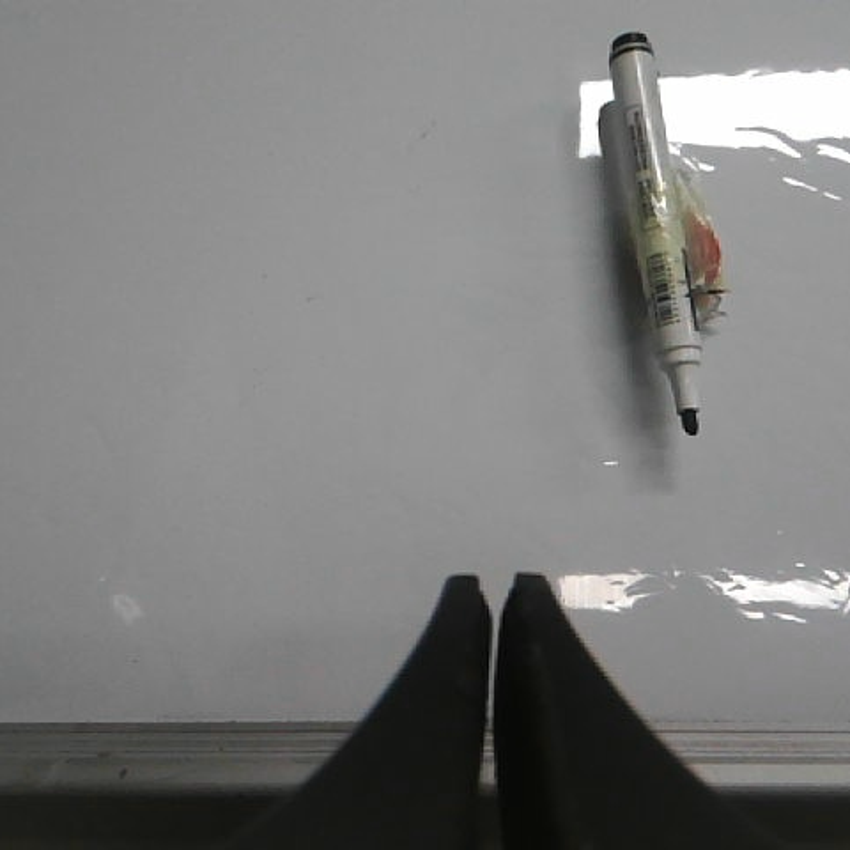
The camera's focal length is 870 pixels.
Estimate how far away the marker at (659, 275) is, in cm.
29.4
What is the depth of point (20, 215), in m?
0.301
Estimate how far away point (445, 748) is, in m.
0.074
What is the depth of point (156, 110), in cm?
31.2
